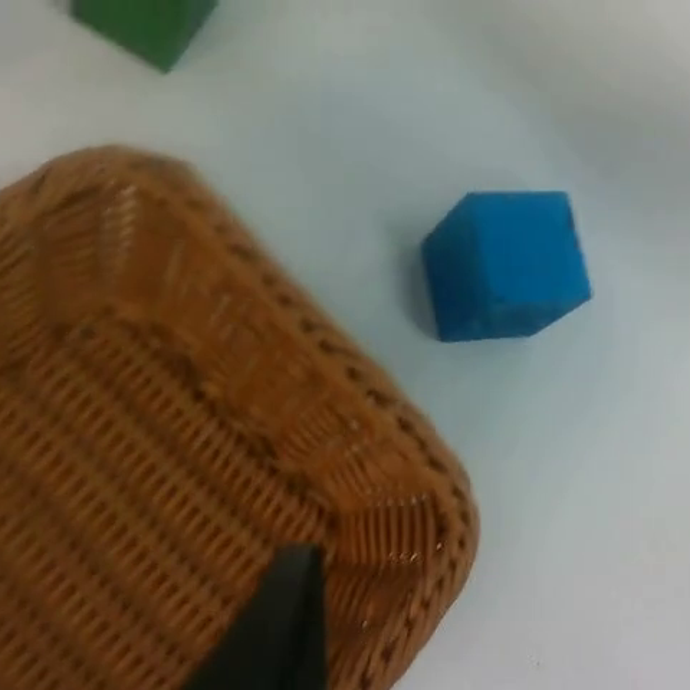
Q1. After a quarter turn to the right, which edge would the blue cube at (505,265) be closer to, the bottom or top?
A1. bottom

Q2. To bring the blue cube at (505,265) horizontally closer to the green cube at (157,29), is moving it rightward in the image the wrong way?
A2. yes

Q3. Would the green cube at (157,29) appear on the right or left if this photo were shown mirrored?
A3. right

